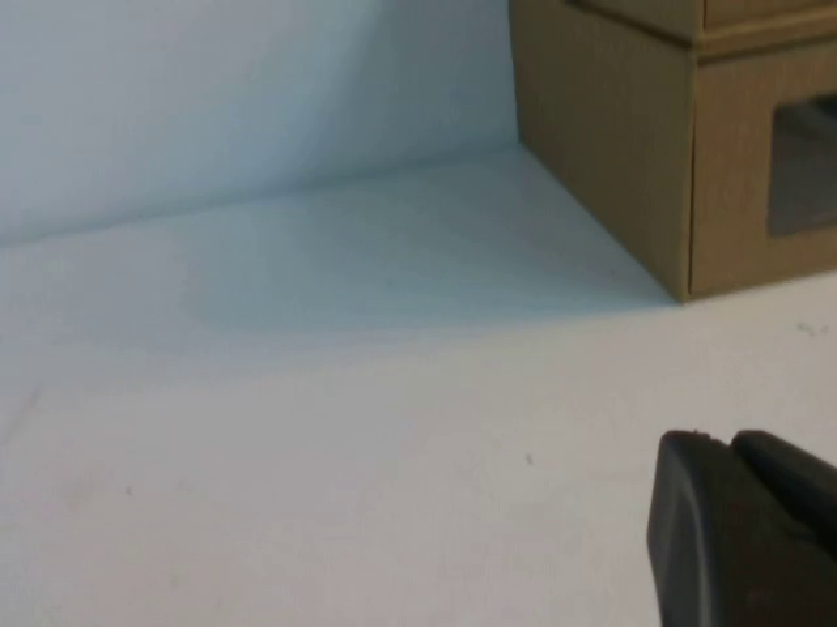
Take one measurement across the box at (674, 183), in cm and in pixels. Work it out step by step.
Physical size ≈ 13.0 cm
Opposite edges: (674, 42), (674, 294)
Size in the image = 294 - 42 = 252 px
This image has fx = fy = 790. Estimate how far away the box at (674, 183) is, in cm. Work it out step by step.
Depth = focal length × physical size / size in the image = 790 × 13.0 / 252 = 40.8 cm
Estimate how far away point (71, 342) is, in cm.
49.7
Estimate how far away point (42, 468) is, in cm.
39.1
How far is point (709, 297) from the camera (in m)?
0.43
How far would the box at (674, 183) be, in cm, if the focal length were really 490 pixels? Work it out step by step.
Depth = focal length × physical size / size in the image = 490 × 13.0 / 252 = 25.3 cm
